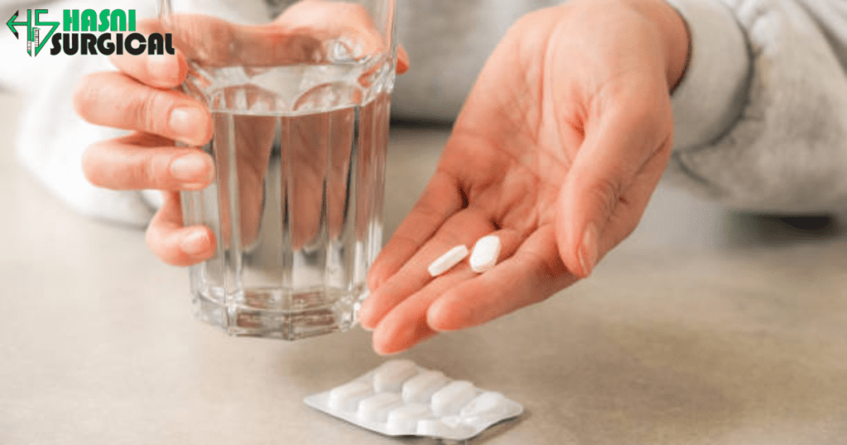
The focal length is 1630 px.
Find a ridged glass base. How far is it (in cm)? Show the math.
Pixel: (279, 319)
Endpoints: (195, 313), (357, 309)
Size in pixels = sqrt((357 - 195)^2 + (313 - 309)^2) = 162 px
Actual size ≈ 6.0 cm
Distance from the camera = focal length * actual size / size in pixels = 1630 * 6.0 / 162 = 60.4 cm
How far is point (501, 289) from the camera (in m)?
0.555
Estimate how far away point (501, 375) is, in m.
0.594
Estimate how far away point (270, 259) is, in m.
0.597
